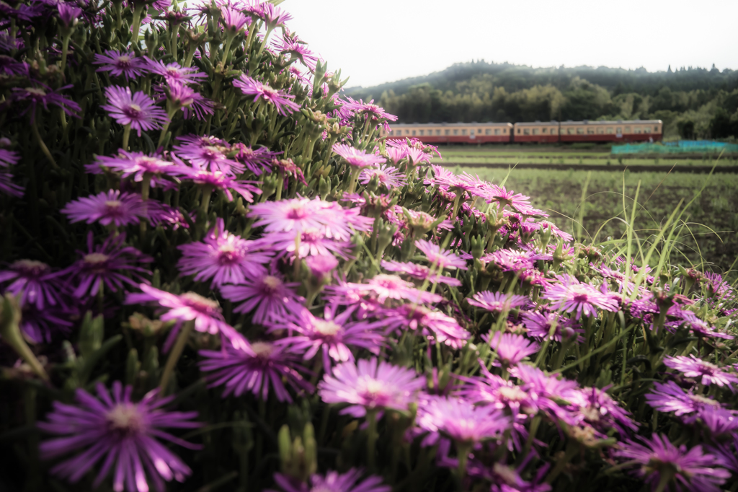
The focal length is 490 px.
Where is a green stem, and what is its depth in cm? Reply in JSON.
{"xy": [175, 356], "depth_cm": 17.5}
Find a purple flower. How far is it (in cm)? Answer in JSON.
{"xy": [310, 217], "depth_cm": 22.8}
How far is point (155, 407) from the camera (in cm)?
16.1
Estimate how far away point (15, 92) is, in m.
0.259
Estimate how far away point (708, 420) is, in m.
0.222
